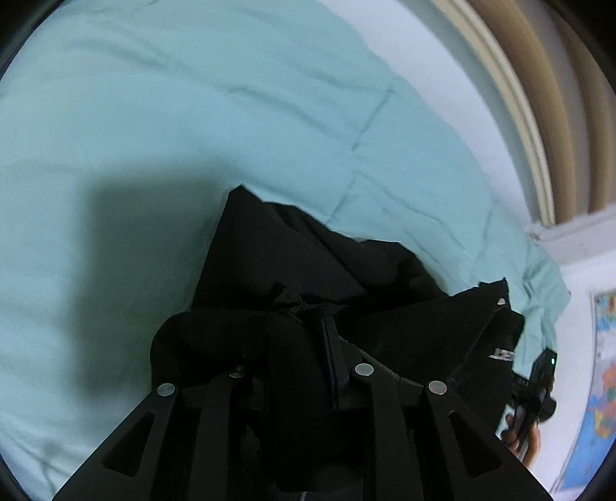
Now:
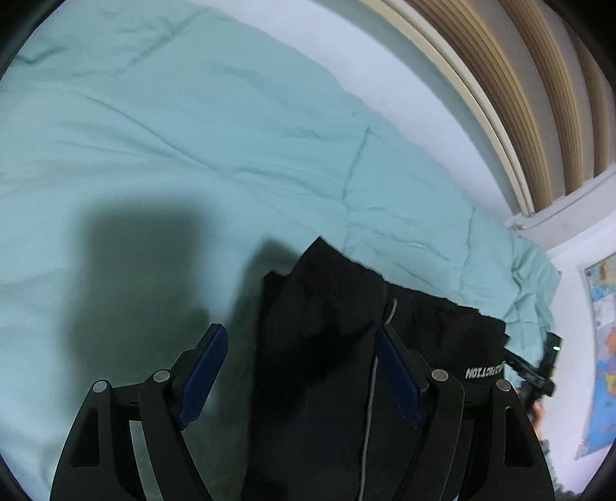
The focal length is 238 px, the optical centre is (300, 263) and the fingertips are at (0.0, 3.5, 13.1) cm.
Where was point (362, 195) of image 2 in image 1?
[376, 151]
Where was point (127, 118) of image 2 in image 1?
[129, 37]
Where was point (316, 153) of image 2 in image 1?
[329, 96]
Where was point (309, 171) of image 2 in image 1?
[319, 109]
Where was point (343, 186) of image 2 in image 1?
[357, 135]
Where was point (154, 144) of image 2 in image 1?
[147, 57]
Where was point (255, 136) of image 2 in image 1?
[262, 64]
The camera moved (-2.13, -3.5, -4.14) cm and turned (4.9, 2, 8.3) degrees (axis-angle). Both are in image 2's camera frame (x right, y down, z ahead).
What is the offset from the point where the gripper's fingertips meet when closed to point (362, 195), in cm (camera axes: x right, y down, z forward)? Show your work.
Match in image 1: (376, 151)
Lens distortion: too large to triangulate
Depth by eye ~ 32.5 cm
Right of the camera ~ 8.8 cm
Down from the camera ~ -9.7 cm
From the fingertips = (right, down, depth) - fingertips = (8.8, -9.7, 32.5) - (0.0, 3.5, 13.1) = (8.8, -13.2, 19.4) cm
Would closing now pinch that exact spot? no
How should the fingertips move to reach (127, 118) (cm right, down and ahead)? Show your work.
Match in image 1: (129, 37)
Lens distortion: too large to triangulate
Depth by eye ~ 14.6 cm
Right of the camera ~ -16.3 cm
Down from the camera ~ -13.6 cm
From the fingertips = (right, down, depth) - fingertips = (-16.3, -13.6, 14.6) - (0.0, 3.5, 13.1) = (-16.3, -17.1, 1.5) cm
Would closing now pinch that exact spot? no
